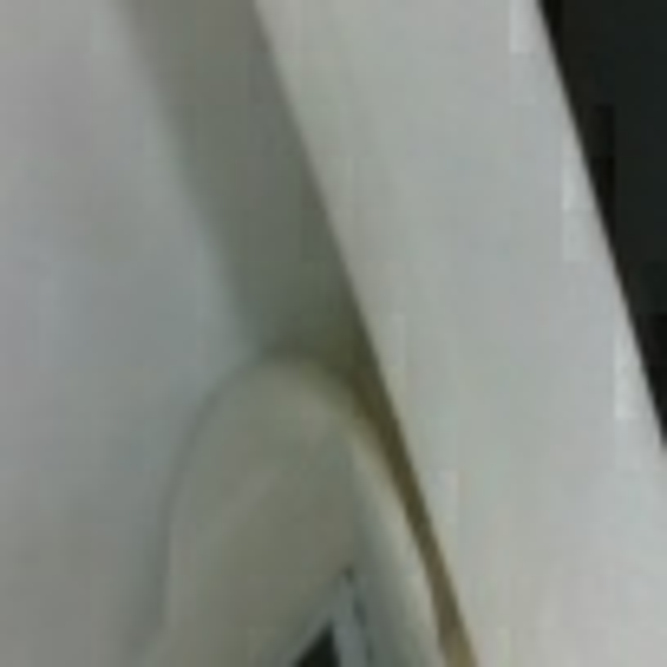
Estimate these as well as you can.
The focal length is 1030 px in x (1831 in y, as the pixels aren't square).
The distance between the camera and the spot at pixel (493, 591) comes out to 12.5 centimetres.
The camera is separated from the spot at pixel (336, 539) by 10.2 centimetres.
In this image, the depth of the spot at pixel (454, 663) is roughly 12.7 centimetres.
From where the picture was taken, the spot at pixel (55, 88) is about 13.5 centimetres away.
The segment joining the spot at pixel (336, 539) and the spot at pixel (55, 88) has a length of 5.8 centimetres.
